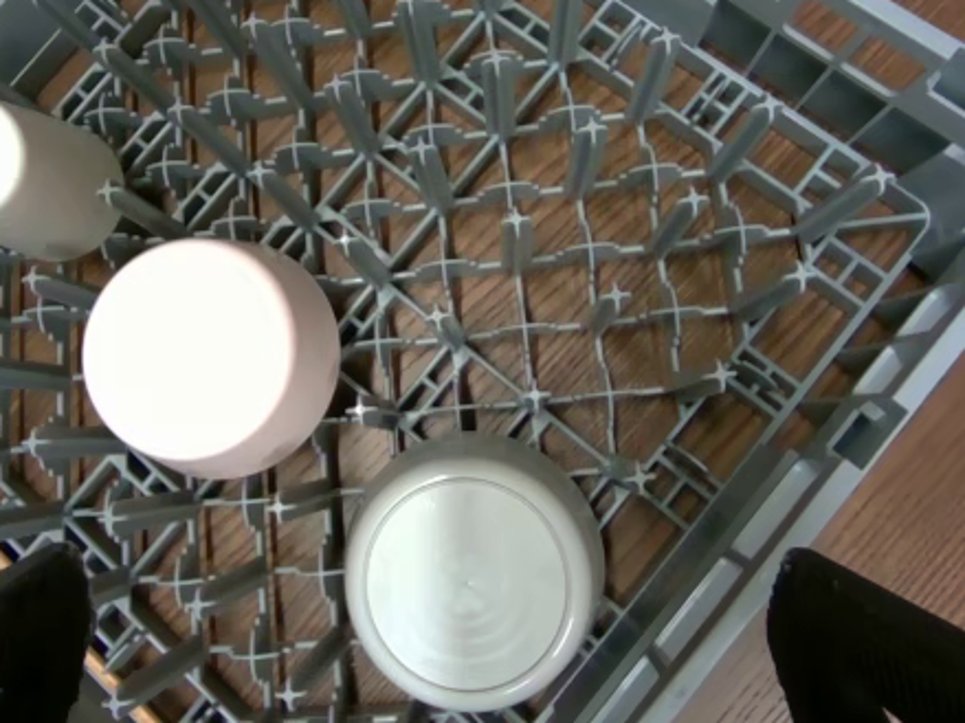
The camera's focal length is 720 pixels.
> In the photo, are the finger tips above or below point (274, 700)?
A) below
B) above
B)
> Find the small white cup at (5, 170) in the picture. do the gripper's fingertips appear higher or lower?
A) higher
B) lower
B)
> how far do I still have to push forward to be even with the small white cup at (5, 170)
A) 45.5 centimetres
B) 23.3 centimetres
B)
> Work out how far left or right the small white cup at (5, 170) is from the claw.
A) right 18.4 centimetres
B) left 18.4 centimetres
B)
